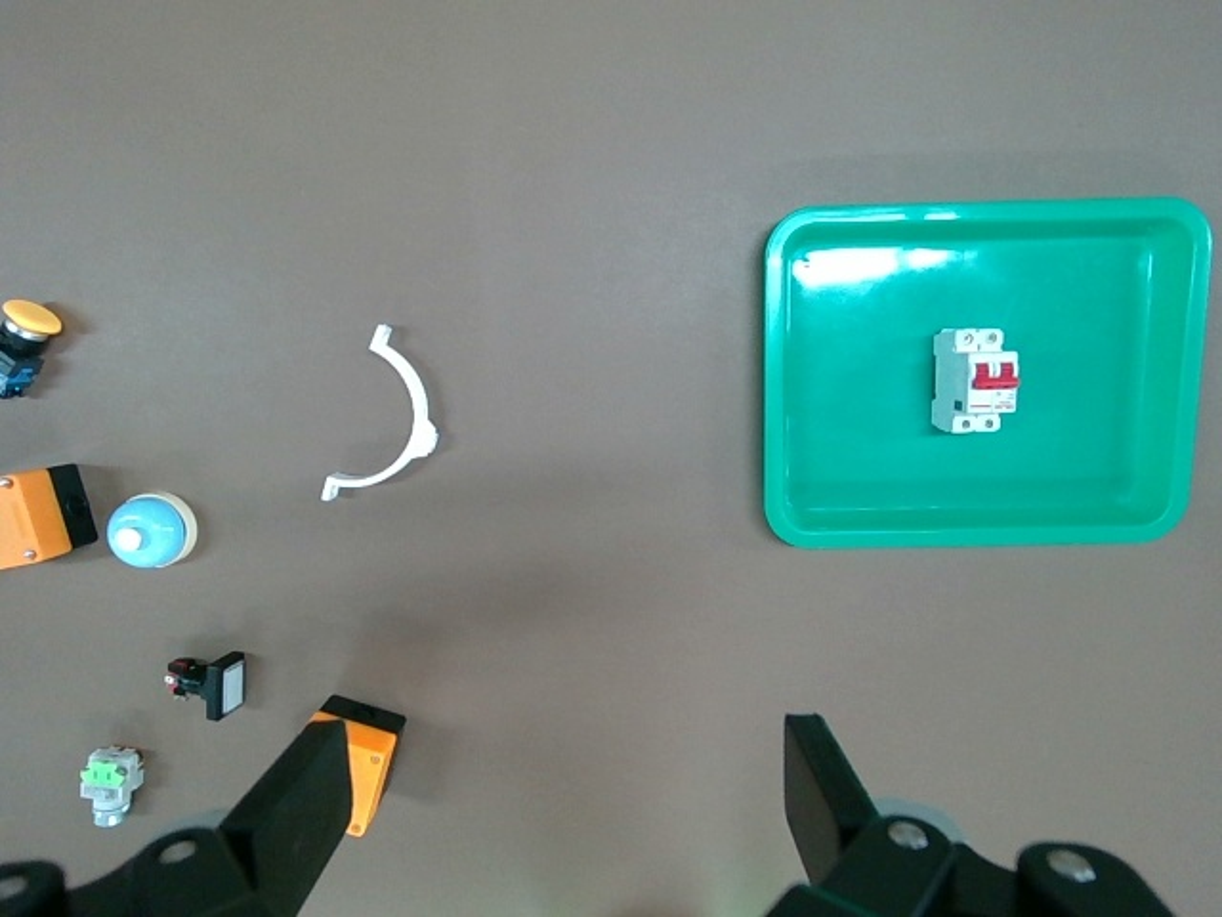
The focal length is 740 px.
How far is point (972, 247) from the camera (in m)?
0.578
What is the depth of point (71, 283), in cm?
60.3
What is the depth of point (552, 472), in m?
0.615
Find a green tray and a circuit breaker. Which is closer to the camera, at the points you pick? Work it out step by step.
Green tray: pixel (957, 520), depth ≈ 59.5 cm
Circuit breaker: pixel (974, 379), depth ≈ 52.9 cm
Compare the depths: 52.9 < 59.5
Closer: circuit breaker
